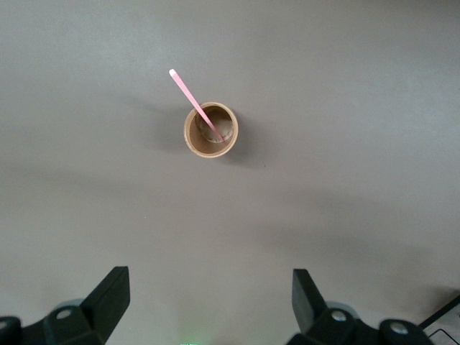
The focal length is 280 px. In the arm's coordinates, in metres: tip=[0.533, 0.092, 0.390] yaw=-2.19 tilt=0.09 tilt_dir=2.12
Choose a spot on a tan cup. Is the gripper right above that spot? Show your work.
Tan cup: at (200, 146)
Spot straight below the gripper: (231, 164)
Offset right in the picture ≈ -0.049 m
Offset up in the picture ≈ 0.043 m
Picture right, in the arm's axes = (cos(yaw), sin(yaw)) = (cos(-2.19), sin(-2.19)) = (-0.580, -0.814)
Picture up, in the arm's axes = (-sin(yaw), cos(yaw)) = (0.814, -0.580)
Move = offset right × picture right + offset up × picture up = -0.049 × (-0.580, -0.814) + 0.043 × (0.814, -0.580) = (0.063, 0.015) m
Goal = tip + move = (0.533, 0.092) + (0.063, 0.015) = (0.596, 0.107) m
Length of the move = √(0.063² + 0.015²) = 0.065 m
Lined up (within 0.02 m)? 0.065 ≥ 0.02, so no
